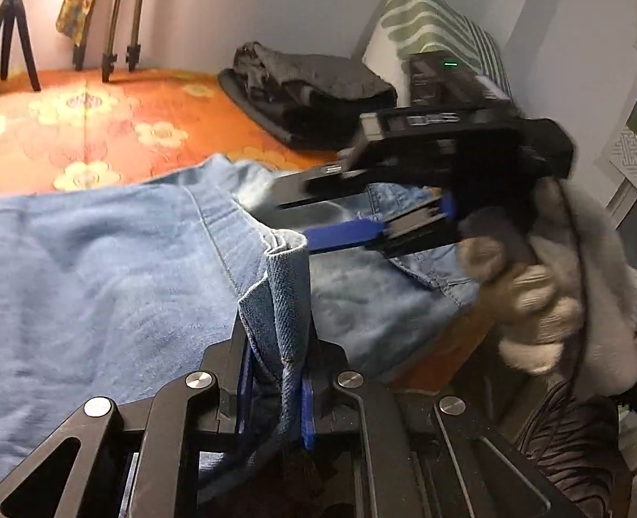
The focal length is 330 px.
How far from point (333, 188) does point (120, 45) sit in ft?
1.795

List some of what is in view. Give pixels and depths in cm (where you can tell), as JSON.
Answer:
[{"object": "bedspread", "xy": [27, 129], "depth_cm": 24.8}, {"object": "jeans", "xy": [39, 275]}]

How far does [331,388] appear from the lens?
7.9 centimetres

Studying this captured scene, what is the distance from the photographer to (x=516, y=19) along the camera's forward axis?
2.433 ft

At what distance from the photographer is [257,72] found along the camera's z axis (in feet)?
1.379

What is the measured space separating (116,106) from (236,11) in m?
0.323

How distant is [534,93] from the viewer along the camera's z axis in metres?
0.999

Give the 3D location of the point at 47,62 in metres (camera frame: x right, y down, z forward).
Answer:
(-0.450, -0.328, 0.340)

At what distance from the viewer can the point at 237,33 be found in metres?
0.517

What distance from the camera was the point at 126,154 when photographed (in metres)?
0.277

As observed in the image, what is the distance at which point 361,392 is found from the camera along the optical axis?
0.076 meters

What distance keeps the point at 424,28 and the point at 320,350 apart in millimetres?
720

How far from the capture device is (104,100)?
0.337 m

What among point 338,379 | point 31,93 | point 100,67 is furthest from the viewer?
point 100,67

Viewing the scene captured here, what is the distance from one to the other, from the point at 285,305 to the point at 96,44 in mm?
600

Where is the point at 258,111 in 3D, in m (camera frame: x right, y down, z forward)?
(-0.078, -0.199, 0.412)

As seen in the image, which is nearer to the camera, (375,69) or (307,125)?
(307,125)

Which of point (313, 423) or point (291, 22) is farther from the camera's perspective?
point (291, 22)
